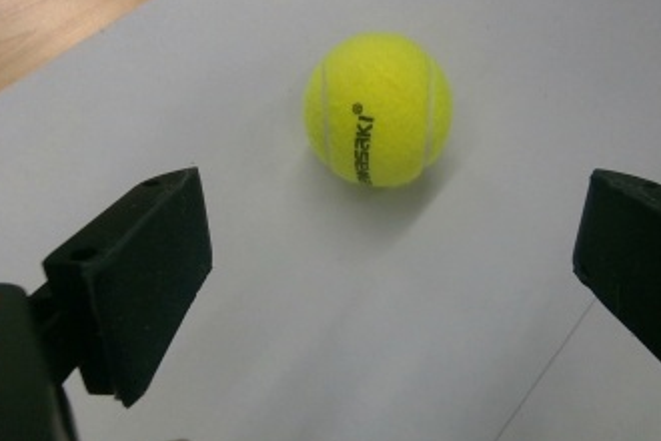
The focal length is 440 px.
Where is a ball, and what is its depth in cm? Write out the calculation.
Location: (377, 109)
Edges: (378, 33), (378, 185)
Span in the image = 185 - 33 = 152 px
Physical span: about 6.2 cm
Distance = focal length * physical span / span in the image = 440 * 6.2 / 152 = 17.9 cm
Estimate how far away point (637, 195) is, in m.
0.08
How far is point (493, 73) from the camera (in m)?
0.25
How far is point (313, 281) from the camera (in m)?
0.20
